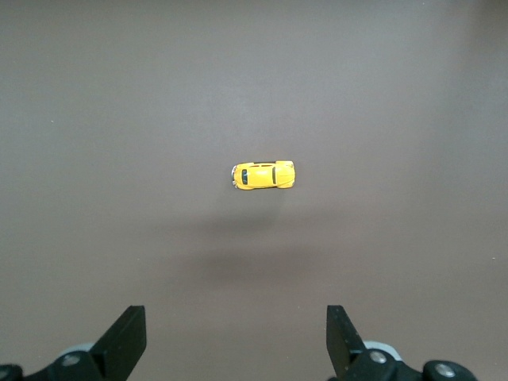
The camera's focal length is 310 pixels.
Query: Let me know whether the yellow beetle car @ (249, 176) exceeds 3 centimeters in width. Return a boolean.
Result: True
Query: Estimate the physical length of the yellow beetle car @ (249, 176) from the picture. Give it in cm. Reply in plain English.
Result: close to 10.7 centimeters
